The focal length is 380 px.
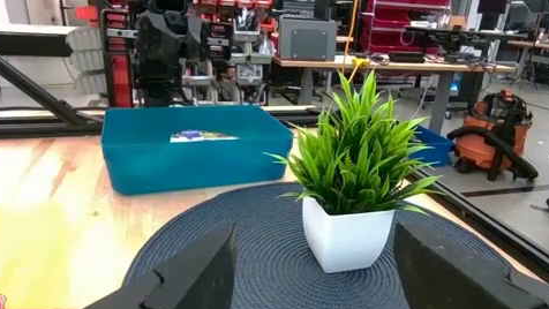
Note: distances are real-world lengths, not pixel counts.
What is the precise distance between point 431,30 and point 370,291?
357.9cm

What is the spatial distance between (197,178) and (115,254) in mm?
155

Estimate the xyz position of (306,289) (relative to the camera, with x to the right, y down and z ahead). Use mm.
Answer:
(28, 121, 327)

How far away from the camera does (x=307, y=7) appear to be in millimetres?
3515

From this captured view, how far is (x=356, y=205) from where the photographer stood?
0.319 meters

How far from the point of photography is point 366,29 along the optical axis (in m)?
3.548

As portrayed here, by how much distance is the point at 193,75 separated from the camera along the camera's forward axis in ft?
7.273

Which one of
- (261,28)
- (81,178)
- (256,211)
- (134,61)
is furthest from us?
(261,28)

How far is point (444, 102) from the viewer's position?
301.3cm

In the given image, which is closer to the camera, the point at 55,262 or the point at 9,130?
the point at 55,262

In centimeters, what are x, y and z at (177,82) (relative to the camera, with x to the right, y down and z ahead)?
(-17.5, -12.9, 68.4)

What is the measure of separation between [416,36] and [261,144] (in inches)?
136.01

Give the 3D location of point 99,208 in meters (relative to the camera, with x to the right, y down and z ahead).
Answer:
(-0.210, 0.065, 0.450)

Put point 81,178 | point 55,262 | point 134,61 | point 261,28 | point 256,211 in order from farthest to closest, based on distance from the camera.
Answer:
point 261,28 > point 134,61 > point 81,178 > point 256,211 > point 55,262

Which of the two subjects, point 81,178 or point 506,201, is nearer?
point 81,178

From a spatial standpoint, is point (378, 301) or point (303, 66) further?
point (303, 66)

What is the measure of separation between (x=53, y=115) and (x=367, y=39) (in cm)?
325.8

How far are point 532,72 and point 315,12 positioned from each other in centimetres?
345.0

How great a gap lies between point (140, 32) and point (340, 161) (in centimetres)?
35.4

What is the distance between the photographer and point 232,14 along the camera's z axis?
2.187 metres

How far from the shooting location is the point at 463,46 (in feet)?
11.315

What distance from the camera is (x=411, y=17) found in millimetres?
3575

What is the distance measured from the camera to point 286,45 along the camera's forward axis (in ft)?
7.335
